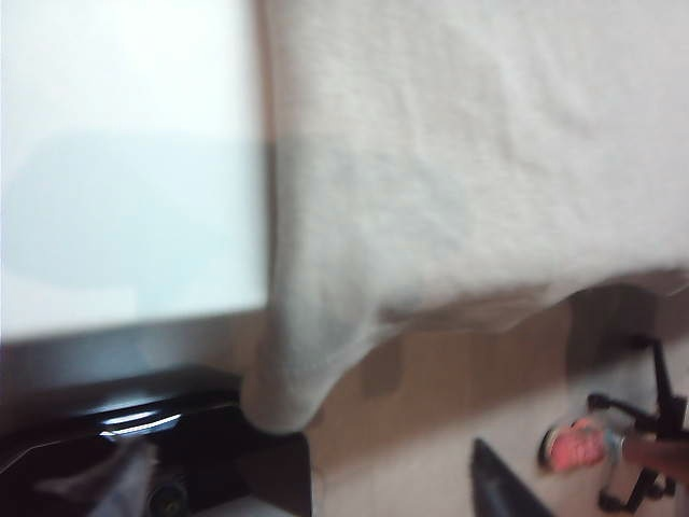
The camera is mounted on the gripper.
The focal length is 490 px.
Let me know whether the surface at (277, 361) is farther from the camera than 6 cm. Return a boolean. True
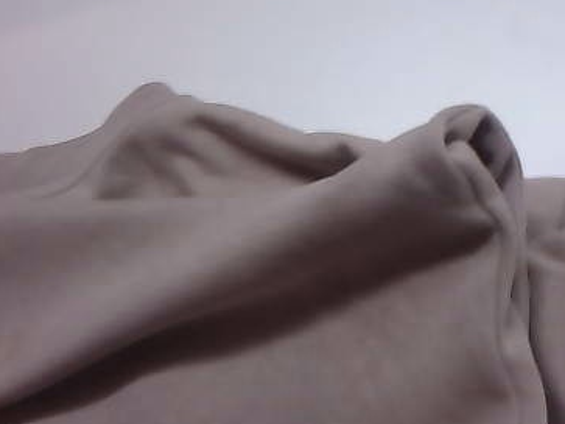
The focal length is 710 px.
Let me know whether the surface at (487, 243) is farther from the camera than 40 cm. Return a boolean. False
